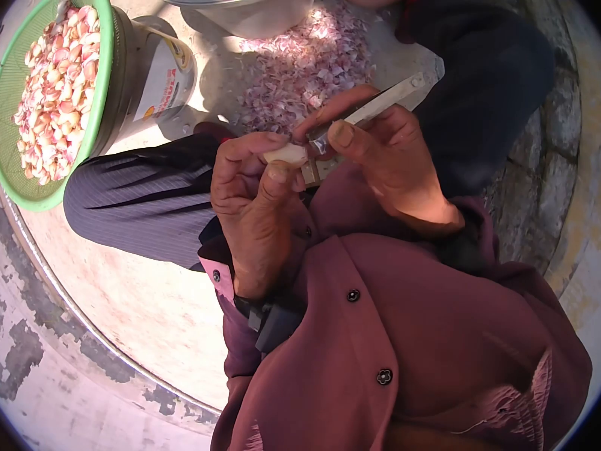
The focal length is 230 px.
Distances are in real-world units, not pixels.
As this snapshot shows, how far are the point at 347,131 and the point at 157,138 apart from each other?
66.4cm

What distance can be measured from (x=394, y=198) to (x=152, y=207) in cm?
24.4

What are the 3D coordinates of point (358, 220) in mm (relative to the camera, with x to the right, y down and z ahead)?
(67, -5, 263)

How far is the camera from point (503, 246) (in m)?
1.05

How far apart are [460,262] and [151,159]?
0.40m

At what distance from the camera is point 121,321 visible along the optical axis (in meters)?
1.09

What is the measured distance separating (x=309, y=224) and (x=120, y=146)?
2.285 feet

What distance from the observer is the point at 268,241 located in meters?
0.18

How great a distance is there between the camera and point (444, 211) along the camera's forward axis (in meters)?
0.18

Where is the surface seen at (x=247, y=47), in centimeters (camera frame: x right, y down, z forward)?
(-13.6, -45.6, 45.1)

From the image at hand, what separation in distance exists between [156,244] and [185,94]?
0.45 m

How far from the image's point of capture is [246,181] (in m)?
0.19

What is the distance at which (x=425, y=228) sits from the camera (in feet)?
0.64

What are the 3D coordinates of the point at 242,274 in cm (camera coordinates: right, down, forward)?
(-5.4, 4.6, 20.7)

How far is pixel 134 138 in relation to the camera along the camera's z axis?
0.56 metres

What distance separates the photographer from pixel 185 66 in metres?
0.40

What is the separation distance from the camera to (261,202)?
168 millimetres
